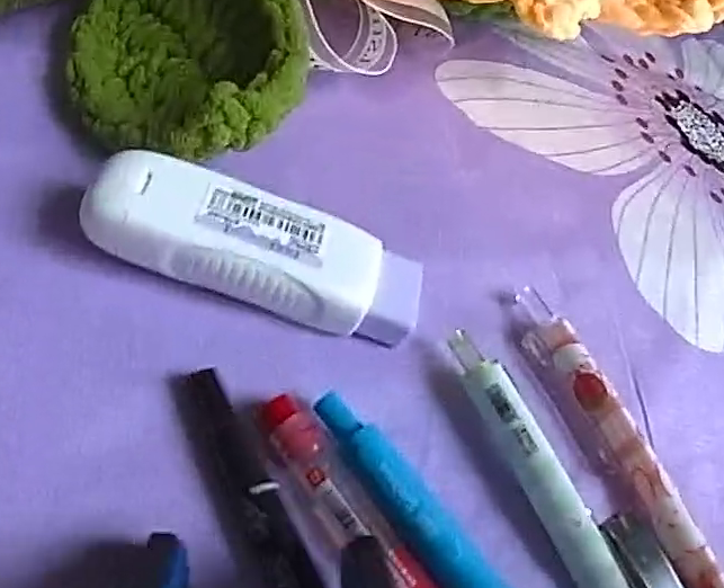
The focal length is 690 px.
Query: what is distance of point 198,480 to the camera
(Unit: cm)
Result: approximately 13.0 centimetres
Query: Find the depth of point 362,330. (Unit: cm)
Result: approximately 15.9 centimetres
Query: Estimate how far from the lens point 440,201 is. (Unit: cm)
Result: approximately 19.7 centimetres
